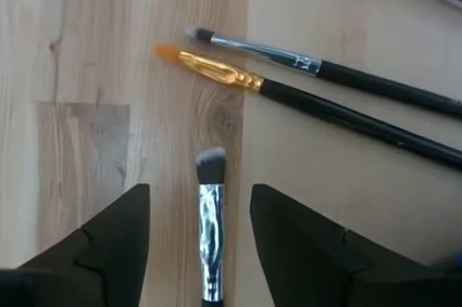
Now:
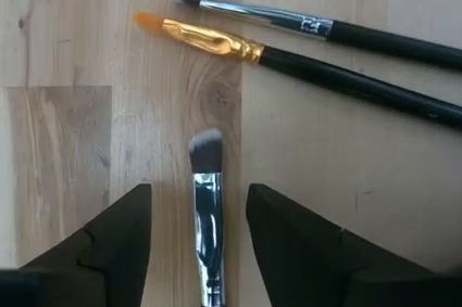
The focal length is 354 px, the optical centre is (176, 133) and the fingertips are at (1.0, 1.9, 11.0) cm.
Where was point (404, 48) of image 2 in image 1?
[379, 86]
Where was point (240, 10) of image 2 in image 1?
[244, 47]
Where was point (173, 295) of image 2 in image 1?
[177, 289]
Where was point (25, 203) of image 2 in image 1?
[47, 206]
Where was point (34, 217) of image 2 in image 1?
[54, 219]
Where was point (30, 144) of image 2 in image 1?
[55, 153]
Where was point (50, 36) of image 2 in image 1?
[77, 59]
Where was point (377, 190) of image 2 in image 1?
[354, 205]
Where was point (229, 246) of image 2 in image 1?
[228, 247]
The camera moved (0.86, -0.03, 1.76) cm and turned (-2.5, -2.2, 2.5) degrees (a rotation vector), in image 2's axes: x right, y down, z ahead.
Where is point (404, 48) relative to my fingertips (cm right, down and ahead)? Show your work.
Match in image 1: (379, 86)
Lens distortion: small, but the shift is too small to rely on once the turn is undone
Depth by eye ≈ 10.0 cm
Right of the camera = (x - centre x) × depth / focal length = (404 - 176) × 10.0 / 354 = 6.4 cm
Down from the camera = (y - centre y) × depth / focal length = (48 - 133) × 10.0 / 354 = -2.4 cm
Offset = (right, down, depth) - fingertips = (6.4, -2.4, 10.0) - (1.0, 1.9, 11.0) = (5.4, -4.3, -1.0) cm
Between the fingers? no
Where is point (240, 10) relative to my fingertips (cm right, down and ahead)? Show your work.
Match in image 1: (244, 47)
Lens distortion: small
Without the rotation = (244, 47) rotated by (2.5, 2.2, -2.5) degrees = (255, 26)
Parallax in y = 26 - 10 = 16 px
Pixels from centre = 26 - 133 = -107 px
Depth = (focal length × move down - pixels from centre × move ahead) / parallax = (354 × (-0.03) - (-107) × 1.76) / 16 = (-10.62 - (-188.32)) / 16 = 177.7 / 16 = 11.1 cm
Right of the camera = (x - centre x) × depth / focal length = (240 - 176) × 11.1 / 354 = 2.0 cm
Down from the camera = (y - centre y) × depth / focal length = (10 - 133) × 11.1 / 354 = -3.9 cm
Offset = (right, down, depth) - fingertips = (2.0, -3.9, 11.1) - (1.0, 1.9, 11.0) = (1.0, -5.8, 0.1) cm
Between the fingers? no
